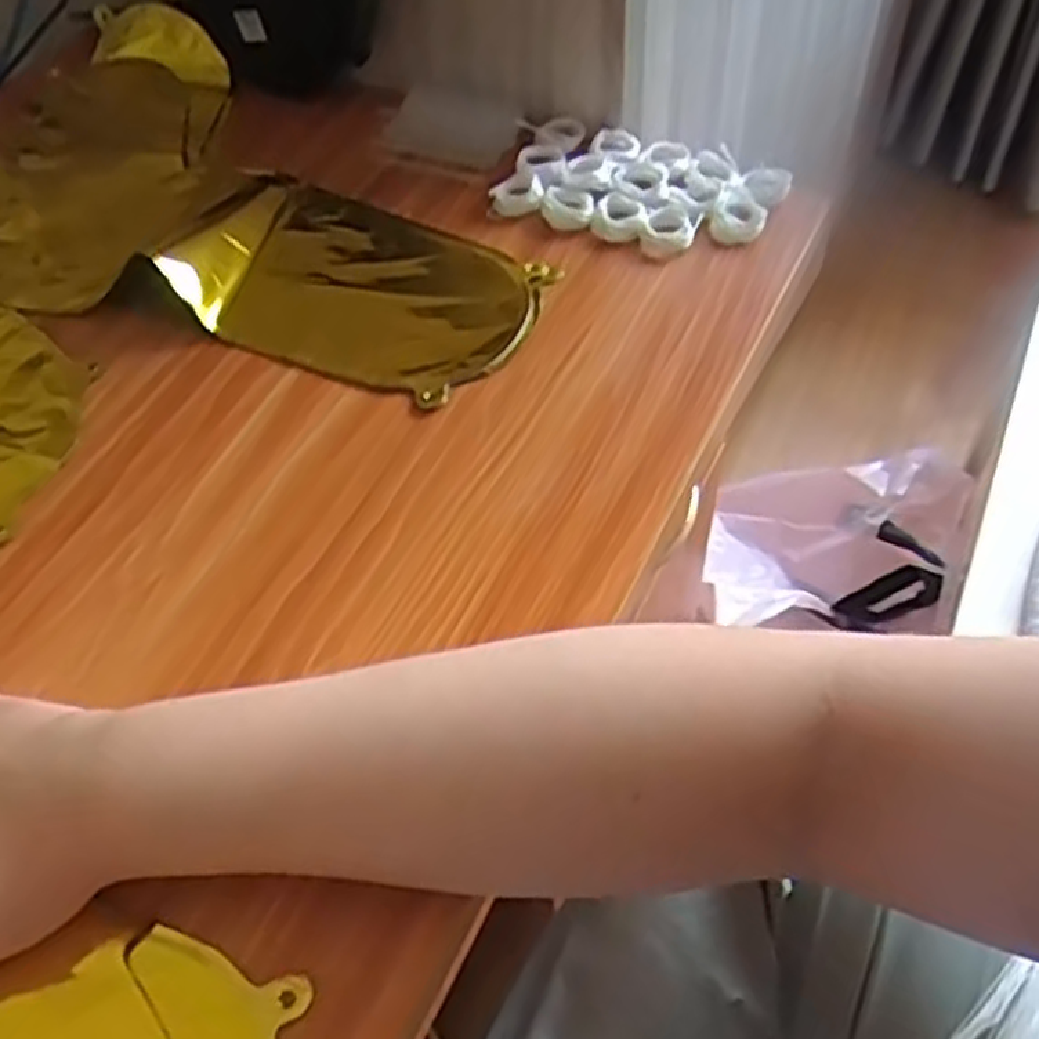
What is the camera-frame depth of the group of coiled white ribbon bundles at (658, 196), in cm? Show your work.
Edge pixels: (494, 185), (761, 232)
Actual size across the line of sight ≈ 15.8 cm
Size in pixels = √((761 − 494)² + (232 − 185)²) = 271 px
Focal length ≈ 1030 px
Depth = focal length × actual size ÷ size in pixels = 1030 × 15.8 ÷ 271 = 60.1 cm
